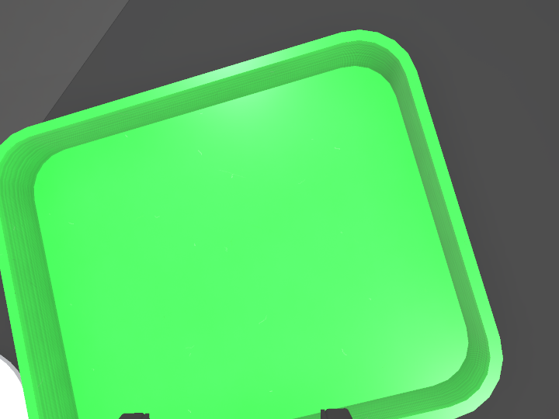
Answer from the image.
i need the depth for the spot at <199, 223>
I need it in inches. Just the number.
12.0

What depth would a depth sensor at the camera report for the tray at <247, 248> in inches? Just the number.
11.8

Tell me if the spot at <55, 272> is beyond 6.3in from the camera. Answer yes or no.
yes

